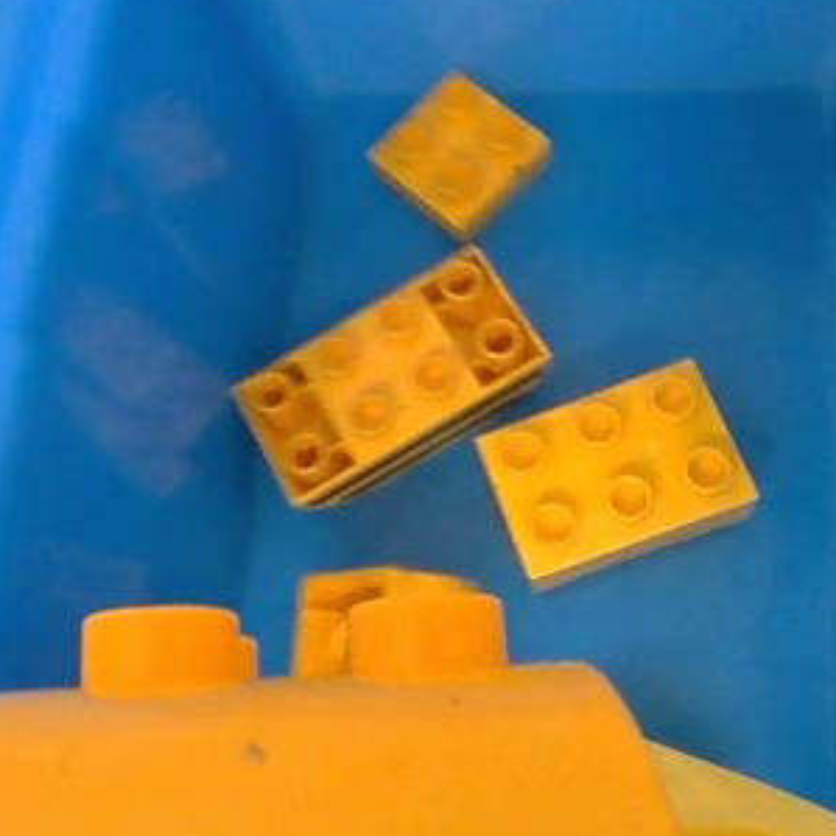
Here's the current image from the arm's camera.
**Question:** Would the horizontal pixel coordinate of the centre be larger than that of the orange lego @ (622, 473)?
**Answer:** no

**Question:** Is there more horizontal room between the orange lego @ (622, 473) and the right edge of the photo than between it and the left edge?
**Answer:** no

